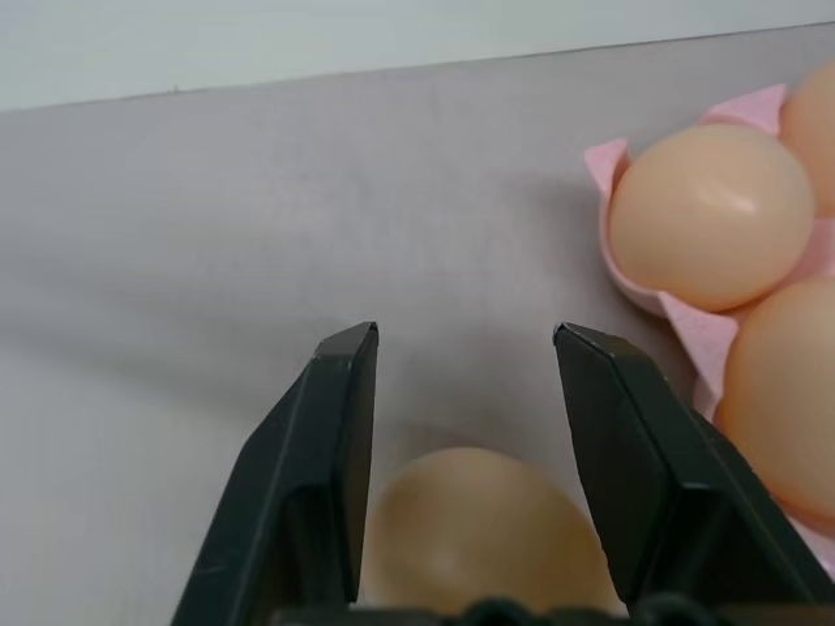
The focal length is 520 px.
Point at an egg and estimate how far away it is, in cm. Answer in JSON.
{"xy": [711, 214], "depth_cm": 9.3}
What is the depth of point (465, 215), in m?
0.13
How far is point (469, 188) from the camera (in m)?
0.14
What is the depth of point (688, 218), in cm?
9.5
